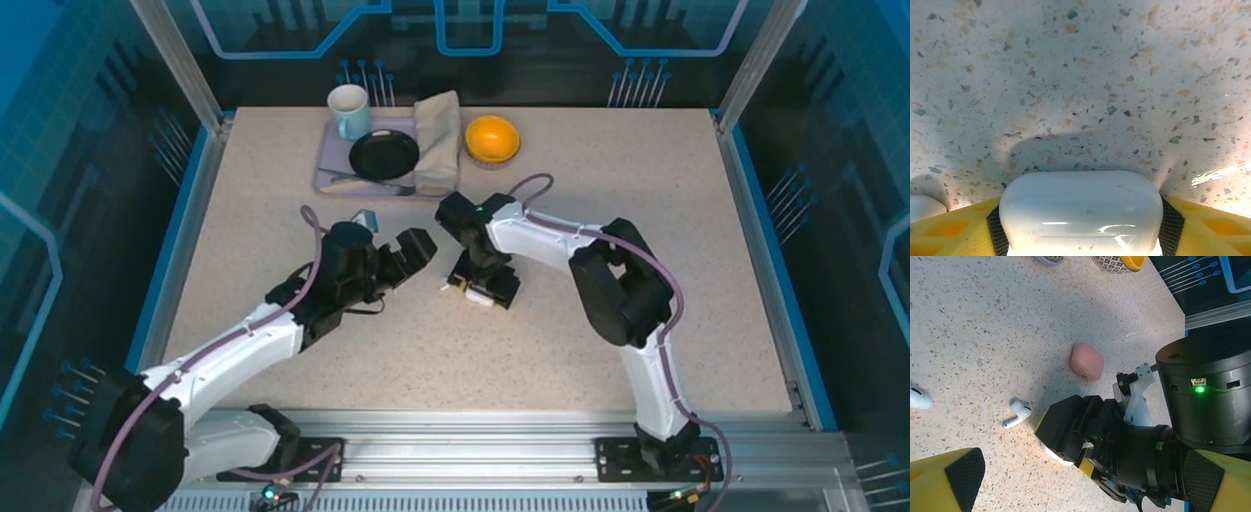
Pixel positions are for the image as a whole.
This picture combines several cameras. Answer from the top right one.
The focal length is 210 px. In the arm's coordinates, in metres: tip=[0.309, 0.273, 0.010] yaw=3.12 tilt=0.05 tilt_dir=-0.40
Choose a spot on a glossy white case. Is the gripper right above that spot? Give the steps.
Glossy white case: at (1080, 210)
Going straight down, the gripper lands at: (1084, 207)
Error right in the image ≈ 0.000 m
Error up in the image ≈ 0.016 m
Image right, in the arm's axes = (cos(yaw), sin(yaw)) = (cos(3.12), sin(3.12)) = (-1.000, 0.022)
Image up, in the arm's axes = (-sin(yaw), cos(yaw)) = (-0.022, -1.000)
Move = error right × image right + error up × image up = 0.000 × (-1.000, 0.022) + 0.016 × (-0.022, -1.000) = (0.000, -0.016) m
New position = tip + move = (0.309, 0.273) + (0.000, -0.016) = (0.309, 0.257) m
Distance to move = √(0.000² + (-0.016)²) = 0.016 m
Lined up (within 0.02 m)? 0.016 < 0.02, so yes
